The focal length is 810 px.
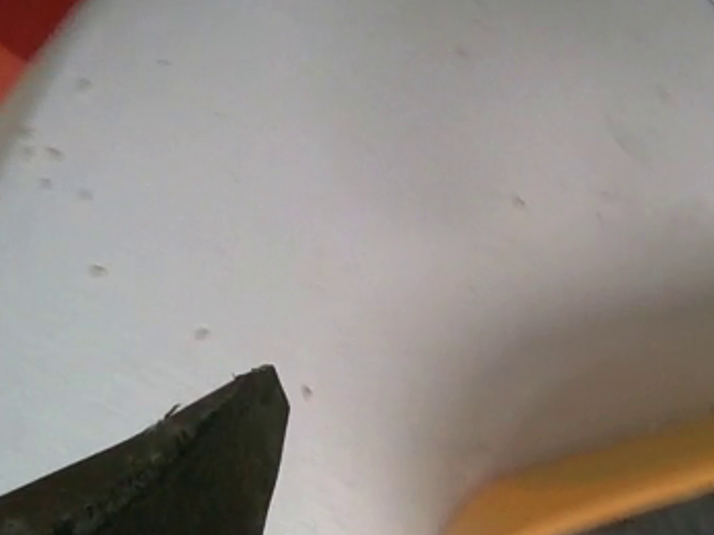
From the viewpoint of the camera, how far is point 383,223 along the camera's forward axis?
0.260 m

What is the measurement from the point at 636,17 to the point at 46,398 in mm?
223

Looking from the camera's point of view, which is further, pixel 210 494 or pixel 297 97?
pixel 297 97

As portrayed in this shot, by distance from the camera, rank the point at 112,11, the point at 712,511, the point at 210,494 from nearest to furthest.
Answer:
the point at 210,494 < the point at 712,511 < the point at 112,11

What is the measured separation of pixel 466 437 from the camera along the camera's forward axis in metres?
0.268

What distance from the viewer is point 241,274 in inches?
10.30

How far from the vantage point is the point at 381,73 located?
0.254 meters

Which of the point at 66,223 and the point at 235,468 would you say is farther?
the point at 66,223

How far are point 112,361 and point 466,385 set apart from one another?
0.369 feet

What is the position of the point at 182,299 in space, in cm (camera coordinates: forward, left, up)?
(26.3, 5.4, -1.0)

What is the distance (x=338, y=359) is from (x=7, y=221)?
0.357 feet

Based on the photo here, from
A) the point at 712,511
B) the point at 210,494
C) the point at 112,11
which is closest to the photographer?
the point at 210,494

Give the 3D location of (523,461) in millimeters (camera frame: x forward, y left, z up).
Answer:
(269, -57, -66)

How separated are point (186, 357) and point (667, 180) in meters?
0.167

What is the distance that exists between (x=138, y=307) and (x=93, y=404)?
34mm

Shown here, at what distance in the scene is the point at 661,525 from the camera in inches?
9.26

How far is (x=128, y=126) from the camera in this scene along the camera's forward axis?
0.840 feet

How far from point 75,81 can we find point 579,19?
0.515ft

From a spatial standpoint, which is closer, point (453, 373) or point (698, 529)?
point (698, 529)

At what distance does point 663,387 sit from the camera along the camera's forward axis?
0.871ft

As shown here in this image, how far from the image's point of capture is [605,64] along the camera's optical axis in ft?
0.829

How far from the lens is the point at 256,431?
0.437 feet

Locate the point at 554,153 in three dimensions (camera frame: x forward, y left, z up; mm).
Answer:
(256, -64, 37)
